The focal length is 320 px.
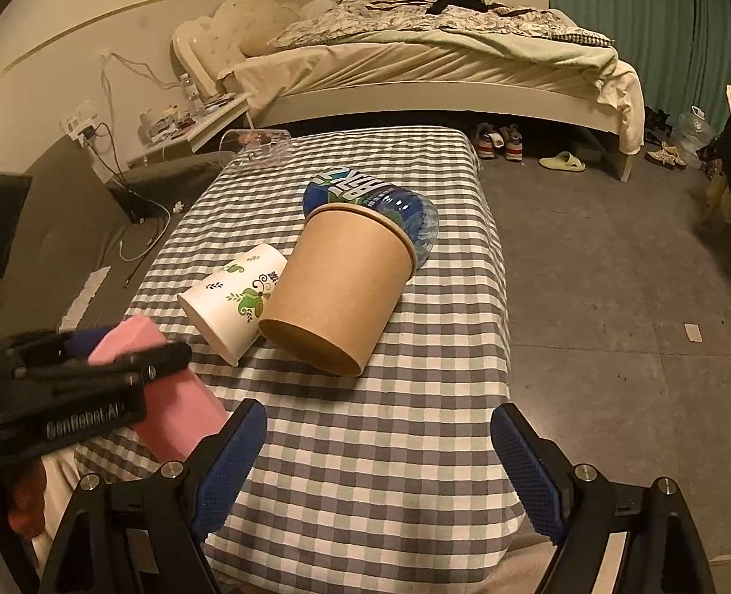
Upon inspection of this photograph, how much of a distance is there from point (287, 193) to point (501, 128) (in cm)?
134.3

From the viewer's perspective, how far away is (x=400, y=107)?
1.214 m

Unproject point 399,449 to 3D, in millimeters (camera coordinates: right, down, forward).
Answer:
(21, 95, 185)

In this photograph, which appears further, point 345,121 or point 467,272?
point 345,121

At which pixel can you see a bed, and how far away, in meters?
(433, 64), 1.050 meters

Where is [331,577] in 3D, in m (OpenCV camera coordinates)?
(-0.023, 0.164, 0.137)

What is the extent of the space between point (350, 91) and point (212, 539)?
1.476m

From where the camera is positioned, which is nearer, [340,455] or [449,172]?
[340,455]

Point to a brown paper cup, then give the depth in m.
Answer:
(338,290), 0.182 m

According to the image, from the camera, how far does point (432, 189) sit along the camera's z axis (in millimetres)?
353

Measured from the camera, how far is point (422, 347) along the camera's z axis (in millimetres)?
228

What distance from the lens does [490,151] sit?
1328mm

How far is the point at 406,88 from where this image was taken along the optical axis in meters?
1.139

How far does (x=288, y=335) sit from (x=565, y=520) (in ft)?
0.554

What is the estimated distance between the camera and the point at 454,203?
328mm

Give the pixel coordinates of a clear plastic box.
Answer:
(257, 146)

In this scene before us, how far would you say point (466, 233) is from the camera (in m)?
0.296

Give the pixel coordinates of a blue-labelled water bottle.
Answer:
(380, 201)

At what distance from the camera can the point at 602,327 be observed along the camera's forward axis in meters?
0.745

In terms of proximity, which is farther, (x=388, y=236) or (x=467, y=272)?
(x=467, y=272)

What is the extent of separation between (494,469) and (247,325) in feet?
0.627
